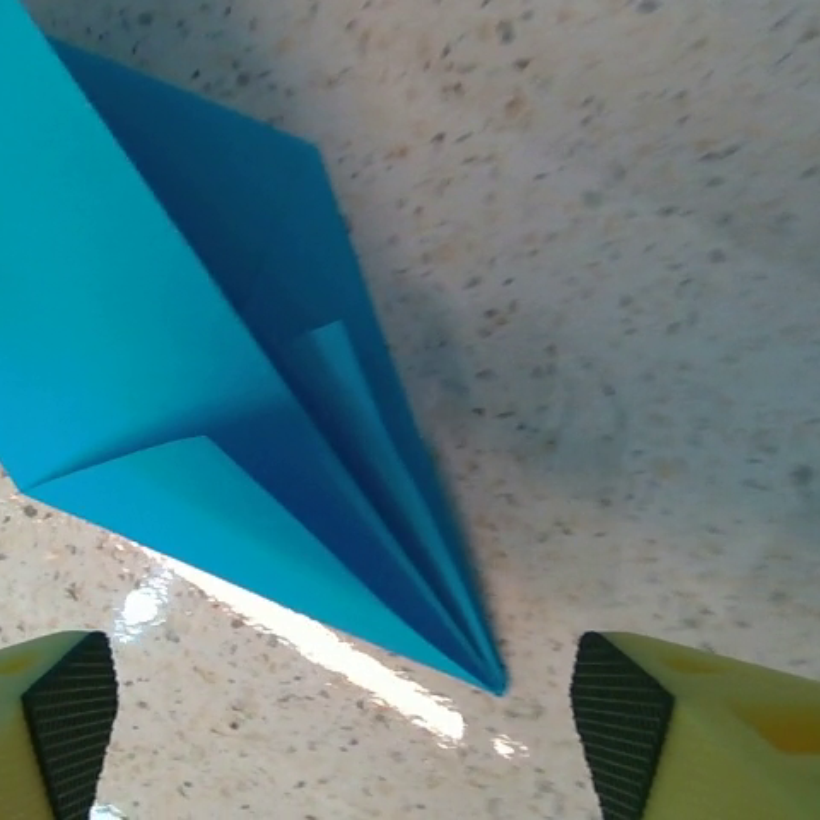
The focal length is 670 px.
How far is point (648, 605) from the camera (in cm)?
14.6
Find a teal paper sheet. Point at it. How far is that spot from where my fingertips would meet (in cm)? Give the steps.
Where the fingertips would meet: at (343, 665), depth: about 9.3 cm
Teal paper sheet: at (110, 257), depth: about 12.6 cm
Ahead = object depth - fingertip depth = 12.6 - 9.3 = 3.3 cm
Right of the fingertips: about -4.4 cm
Down from the fingertips: about -6.5 cm
Distance = sqrt(ahead^2 + right^2 + down^2) = sqrt(3.3^2 + (-4.4)^2 + (-6.5)^2) = 8.5 cm
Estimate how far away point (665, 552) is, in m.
0.14
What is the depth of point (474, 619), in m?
0.15
